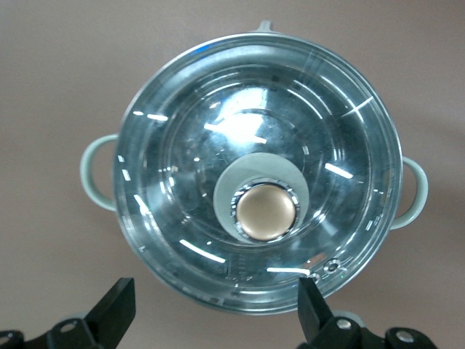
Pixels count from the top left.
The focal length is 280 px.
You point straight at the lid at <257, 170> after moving 2.6 cm right and 6.4 cm up.
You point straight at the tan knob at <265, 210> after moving 3.0 cm right and 4.0 cm up.
